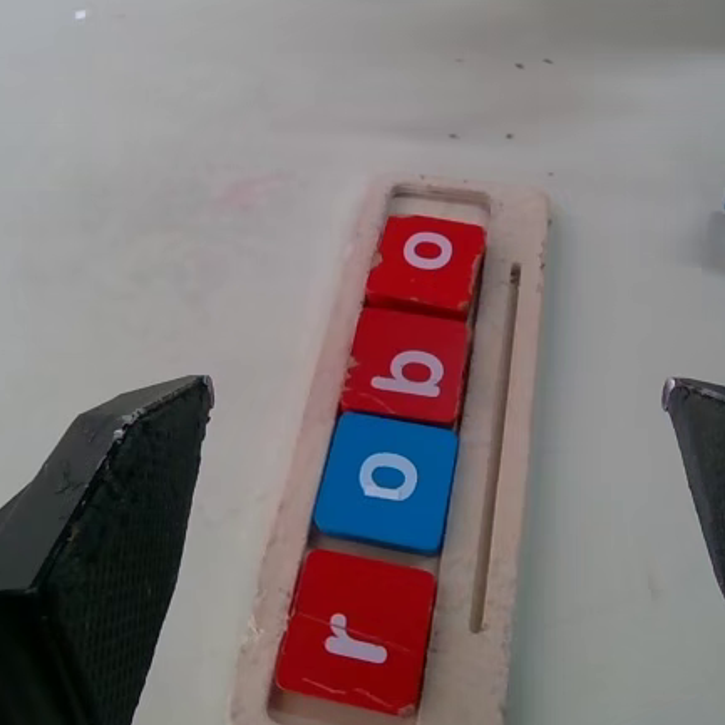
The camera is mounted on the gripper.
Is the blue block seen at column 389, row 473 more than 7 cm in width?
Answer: no
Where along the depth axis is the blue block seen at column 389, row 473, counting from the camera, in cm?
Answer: 16 cm
